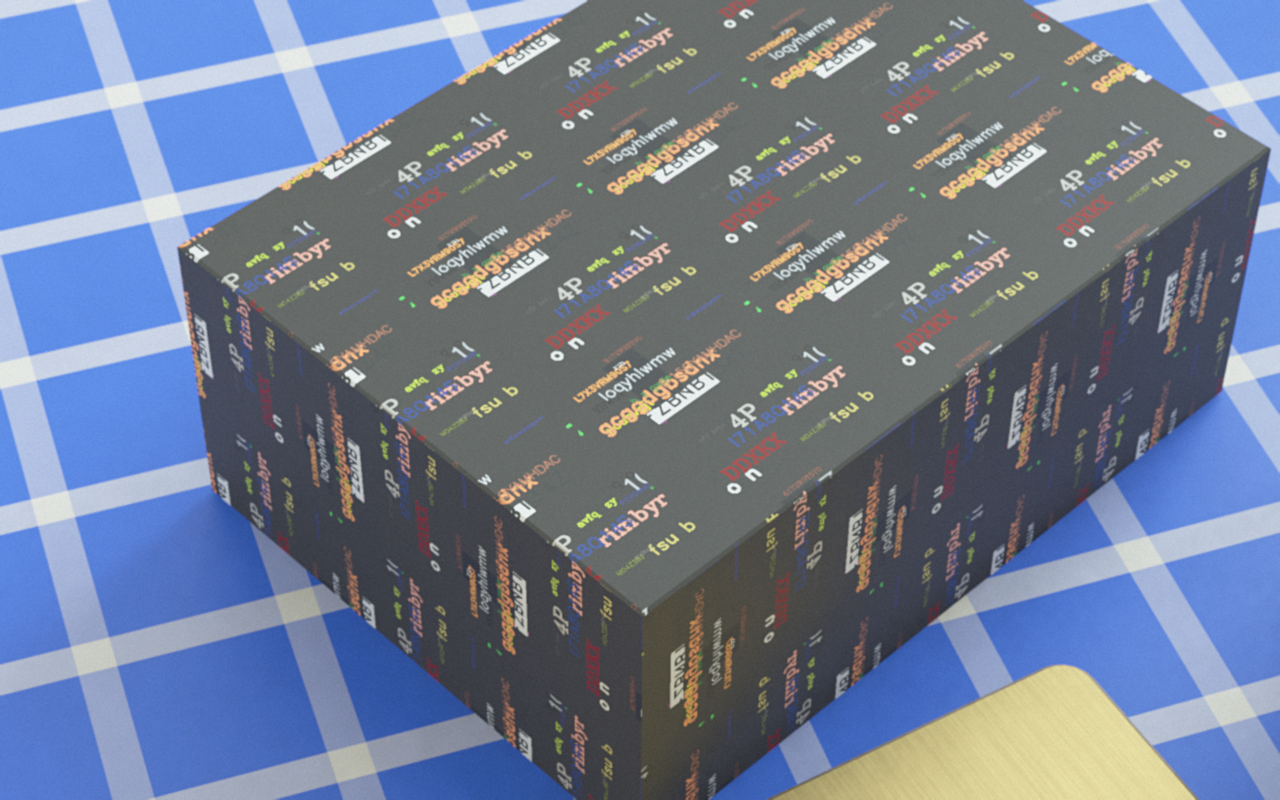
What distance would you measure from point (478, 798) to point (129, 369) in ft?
0.60

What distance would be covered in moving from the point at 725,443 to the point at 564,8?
0.29 meters

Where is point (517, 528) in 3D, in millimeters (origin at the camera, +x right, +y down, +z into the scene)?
(-28, 30, 705)

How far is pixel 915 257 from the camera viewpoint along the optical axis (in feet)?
2.50

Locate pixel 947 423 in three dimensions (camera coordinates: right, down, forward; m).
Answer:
(0.075, 0.006, 0.741)

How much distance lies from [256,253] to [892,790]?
0.676ft

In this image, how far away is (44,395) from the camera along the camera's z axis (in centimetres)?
85.5

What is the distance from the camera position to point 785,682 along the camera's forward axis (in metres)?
0.75

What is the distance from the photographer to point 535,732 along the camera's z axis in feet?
2.48

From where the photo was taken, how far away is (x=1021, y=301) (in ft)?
2.46

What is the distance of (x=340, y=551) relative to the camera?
2.580ft

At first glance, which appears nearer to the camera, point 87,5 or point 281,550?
point 281,550

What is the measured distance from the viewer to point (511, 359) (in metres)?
0.74

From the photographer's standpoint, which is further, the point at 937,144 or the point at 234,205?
the point at 234,205

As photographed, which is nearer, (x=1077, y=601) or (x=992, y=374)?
(x=992, y=374)

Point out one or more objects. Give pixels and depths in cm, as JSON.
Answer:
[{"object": "box", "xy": [714, 353], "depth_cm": 73.8}]

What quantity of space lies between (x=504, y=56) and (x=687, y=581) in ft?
0.62

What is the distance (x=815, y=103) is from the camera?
2.632 ft
